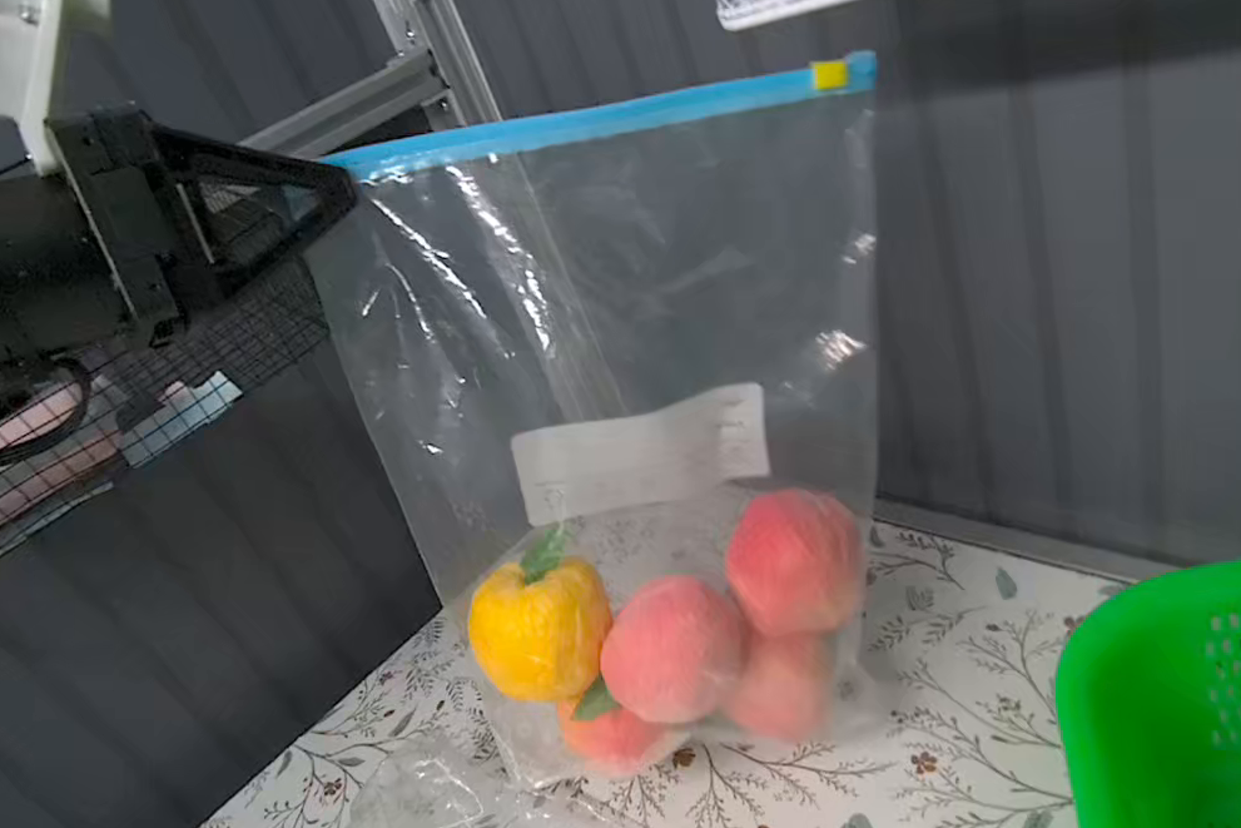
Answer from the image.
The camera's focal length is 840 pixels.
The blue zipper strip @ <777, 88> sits 31.2 centimeters from the camera.
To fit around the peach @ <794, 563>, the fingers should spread 6.4 centimeters.
